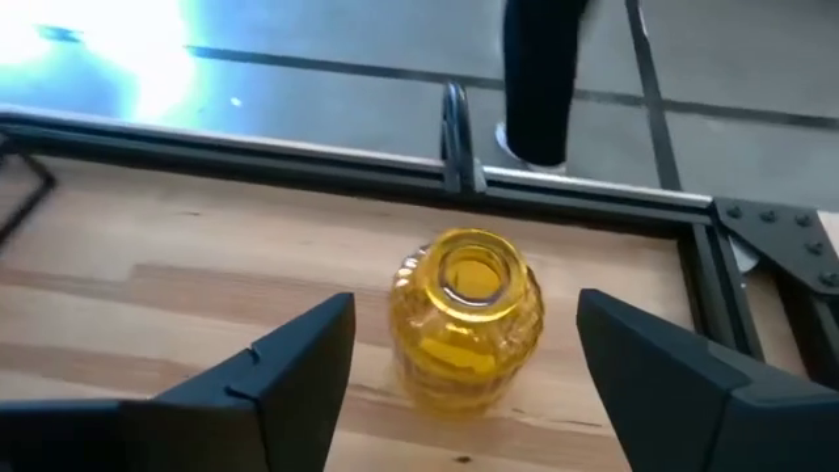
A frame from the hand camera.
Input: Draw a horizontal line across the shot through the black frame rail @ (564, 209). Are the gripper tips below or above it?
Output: The gripper tips appear below the black frame rail @ (564, 209) in the shot.
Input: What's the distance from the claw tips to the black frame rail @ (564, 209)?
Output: The fingertips are 183 millimetres from the black frame rail @ (564, 209).
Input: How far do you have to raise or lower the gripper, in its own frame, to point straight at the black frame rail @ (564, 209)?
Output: In the gripper's own frame, the vertical correction needed to align with the black frame rail @ (564, 209) is 23 millimetres down.
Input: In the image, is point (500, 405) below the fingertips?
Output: Yes.
